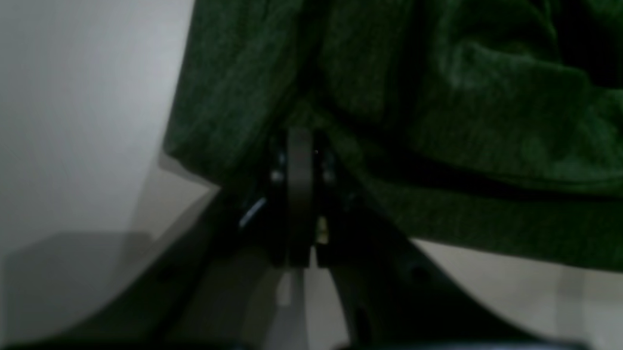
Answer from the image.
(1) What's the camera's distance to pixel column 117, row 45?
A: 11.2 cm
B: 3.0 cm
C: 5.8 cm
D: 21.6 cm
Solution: A: 11.2 cm
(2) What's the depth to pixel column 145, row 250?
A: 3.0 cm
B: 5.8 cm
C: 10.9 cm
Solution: C: 10.9 cm
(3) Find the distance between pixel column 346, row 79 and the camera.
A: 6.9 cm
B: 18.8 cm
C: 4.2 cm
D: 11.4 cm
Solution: D: 11.4 cm
